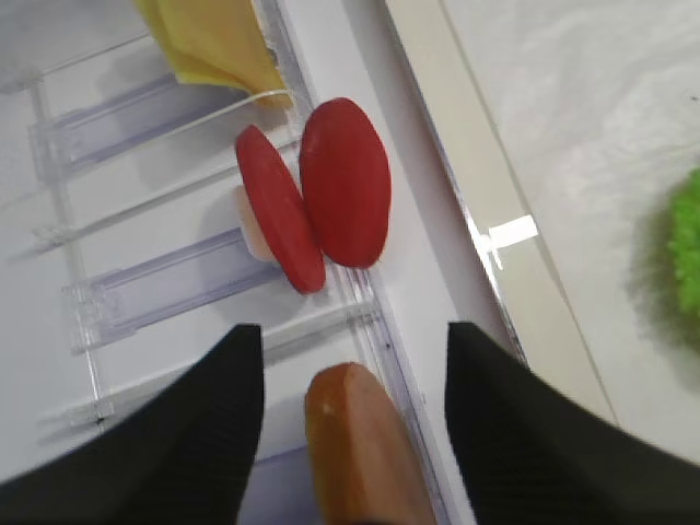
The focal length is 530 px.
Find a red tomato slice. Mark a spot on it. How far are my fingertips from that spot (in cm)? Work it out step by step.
Where the fingertips would meet: at (355, 360), depth ≈ 12.1 cm
Red tomato slice: at (270, 188), depth ≈ 23.9 cm
Forward = object depth - fingertip depth = 23.9 - 12.1 = 11.8 cm
Right of the fingertips ≈ -3.7 cm
Down from the fingertips ≈ -5.0 cm
Distance = √(forward² + right² + down²) = √(11.8² + (-3.7)² + (-5.0)²) = 13.3 cm
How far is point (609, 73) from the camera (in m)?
0.281
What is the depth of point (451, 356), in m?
0.113
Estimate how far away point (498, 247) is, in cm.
27.8
